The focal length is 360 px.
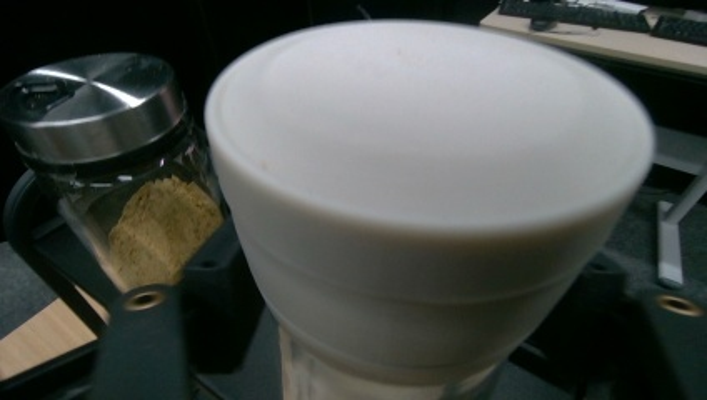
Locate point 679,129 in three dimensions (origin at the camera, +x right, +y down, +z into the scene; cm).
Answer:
(139.0, -30.1, 153.3)

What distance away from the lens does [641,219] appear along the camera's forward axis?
1.578 meters

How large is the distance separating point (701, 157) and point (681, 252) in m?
0.387

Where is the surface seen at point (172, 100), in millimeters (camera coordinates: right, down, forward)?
(-77, -42, 155)

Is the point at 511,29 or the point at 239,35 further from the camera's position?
the point at 239,35

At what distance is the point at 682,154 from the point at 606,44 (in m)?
0.698

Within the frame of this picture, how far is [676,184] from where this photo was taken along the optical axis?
1681 mm

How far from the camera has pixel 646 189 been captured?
1.721 meters

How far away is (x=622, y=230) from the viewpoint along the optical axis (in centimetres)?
152.6

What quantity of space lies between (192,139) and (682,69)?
1.382 meters

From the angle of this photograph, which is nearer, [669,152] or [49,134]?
[49,134]

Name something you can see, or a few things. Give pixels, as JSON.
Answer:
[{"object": "container", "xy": [424, 167]}]

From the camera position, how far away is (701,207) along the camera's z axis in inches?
63.32

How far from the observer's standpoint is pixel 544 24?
121.4cm

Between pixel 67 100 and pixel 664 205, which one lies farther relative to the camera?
pixel 664 205

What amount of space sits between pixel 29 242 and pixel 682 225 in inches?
81.43

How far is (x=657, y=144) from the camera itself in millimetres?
1480

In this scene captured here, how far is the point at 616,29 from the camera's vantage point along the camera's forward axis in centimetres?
121.2
